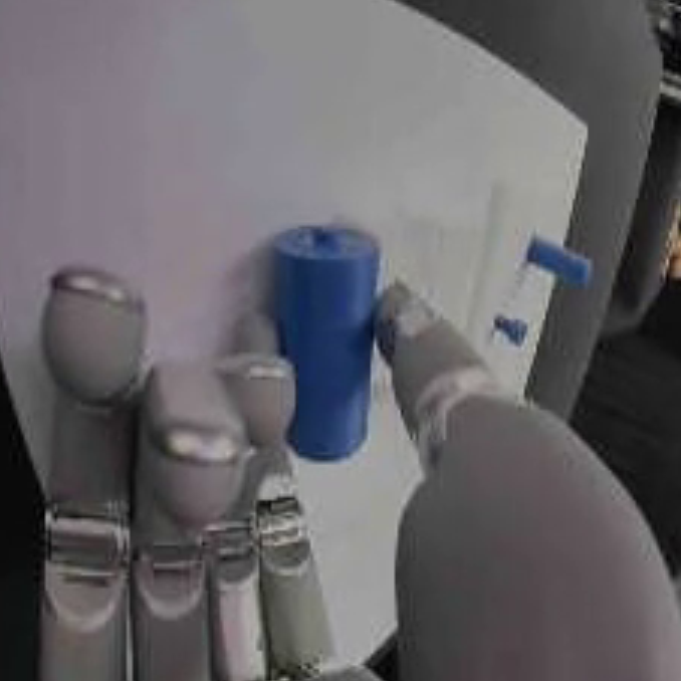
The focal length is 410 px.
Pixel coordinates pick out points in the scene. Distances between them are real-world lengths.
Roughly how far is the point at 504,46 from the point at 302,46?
133 millimetres

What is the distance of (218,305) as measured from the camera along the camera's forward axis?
122 millimetres

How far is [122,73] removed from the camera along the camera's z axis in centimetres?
8.5

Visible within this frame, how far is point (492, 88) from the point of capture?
0.19 m

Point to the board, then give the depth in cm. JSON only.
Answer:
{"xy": [200, 82], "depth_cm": 9.9}

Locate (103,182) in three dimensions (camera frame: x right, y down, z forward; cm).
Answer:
(-5.8, -3.4, 8.9)

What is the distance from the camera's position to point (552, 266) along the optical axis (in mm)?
242

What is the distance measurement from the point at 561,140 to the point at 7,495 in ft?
1.13

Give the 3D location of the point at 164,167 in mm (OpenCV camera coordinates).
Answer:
(-46, -38, 99)

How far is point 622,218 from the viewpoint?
1.678 feet

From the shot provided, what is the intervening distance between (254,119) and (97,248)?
53 mm

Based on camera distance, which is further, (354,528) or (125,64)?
(354,528)

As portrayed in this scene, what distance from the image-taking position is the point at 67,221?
0.09 m

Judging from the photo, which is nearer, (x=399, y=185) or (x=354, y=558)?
(x=399, y=185)

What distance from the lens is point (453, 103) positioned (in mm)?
170

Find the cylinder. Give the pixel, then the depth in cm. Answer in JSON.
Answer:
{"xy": [326, 335], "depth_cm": 12.5}

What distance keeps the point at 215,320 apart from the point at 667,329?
3331mm

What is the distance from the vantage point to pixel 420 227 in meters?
0.18
